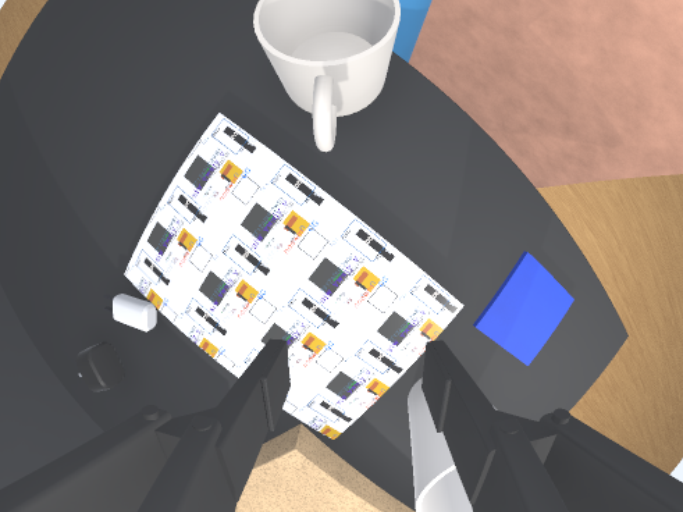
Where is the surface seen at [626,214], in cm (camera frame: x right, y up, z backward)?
(125.2, 18.6, -87.5)

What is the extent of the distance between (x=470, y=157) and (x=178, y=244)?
237 millimetres

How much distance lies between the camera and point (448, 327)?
22.3 cm

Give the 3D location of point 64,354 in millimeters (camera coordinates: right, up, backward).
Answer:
(-352, -122, -248)

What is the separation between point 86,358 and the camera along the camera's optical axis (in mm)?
202

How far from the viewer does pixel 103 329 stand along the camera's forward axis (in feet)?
0.780

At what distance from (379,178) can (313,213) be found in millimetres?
54

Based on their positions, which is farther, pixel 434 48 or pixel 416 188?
pixel 434 48

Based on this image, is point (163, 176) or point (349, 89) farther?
point (163, 176)

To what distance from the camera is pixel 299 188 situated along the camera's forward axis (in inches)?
8.03

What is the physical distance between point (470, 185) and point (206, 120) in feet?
0.709

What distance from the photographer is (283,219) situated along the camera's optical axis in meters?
0.207

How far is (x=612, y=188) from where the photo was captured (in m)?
0.866

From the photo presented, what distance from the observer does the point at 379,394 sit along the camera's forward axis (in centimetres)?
22.2

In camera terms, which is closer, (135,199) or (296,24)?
(296,24)

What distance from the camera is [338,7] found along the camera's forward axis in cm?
15.9

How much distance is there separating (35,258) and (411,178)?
44.0 centimetres
